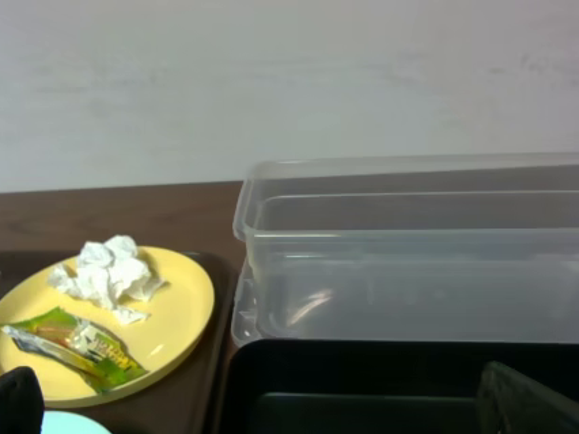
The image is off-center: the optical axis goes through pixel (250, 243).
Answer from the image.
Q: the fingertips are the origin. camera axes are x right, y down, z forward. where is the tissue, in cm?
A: (-11.7, -0.6, 27.6)
